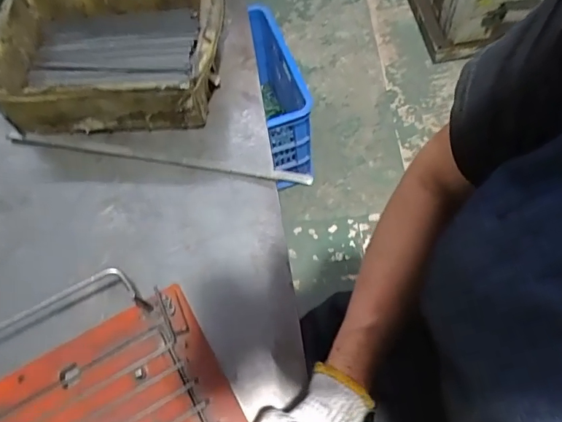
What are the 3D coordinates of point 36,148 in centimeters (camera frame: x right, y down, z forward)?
(-28.0, -7.1, 52.7)

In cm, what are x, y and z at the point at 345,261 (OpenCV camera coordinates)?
(16.7, 13.2, 117.5)

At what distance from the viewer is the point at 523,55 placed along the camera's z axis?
0.272 m

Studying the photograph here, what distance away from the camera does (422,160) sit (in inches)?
14.43

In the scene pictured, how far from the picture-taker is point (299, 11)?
1652 millimetres

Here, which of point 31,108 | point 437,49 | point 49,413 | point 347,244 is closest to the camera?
point 49,413

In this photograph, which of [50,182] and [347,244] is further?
[347,244]

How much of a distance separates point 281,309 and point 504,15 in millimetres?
1253

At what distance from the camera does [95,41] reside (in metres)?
0.565

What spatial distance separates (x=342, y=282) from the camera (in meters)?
1.142

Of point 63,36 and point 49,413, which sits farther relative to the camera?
point 63,36

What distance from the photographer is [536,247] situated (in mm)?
227

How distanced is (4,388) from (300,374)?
0.850 feet

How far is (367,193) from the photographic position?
1281mm

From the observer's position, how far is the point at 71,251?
47.5cm

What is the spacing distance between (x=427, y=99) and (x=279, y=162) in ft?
1.783

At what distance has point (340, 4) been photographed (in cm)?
162.7

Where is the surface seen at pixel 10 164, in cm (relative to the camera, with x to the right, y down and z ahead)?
(-31.0, -5.3, 52.7)

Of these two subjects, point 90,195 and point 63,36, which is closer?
point 90,195

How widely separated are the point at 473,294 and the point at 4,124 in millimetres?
548

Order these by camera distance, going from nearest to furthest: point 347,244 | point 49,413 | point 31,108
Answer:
1. point 49,413
2. point 31,108
3. point 347,244

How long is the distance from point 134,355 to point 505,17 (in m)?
1.364

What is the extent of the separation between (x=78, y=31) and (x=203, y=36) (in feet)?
0.633
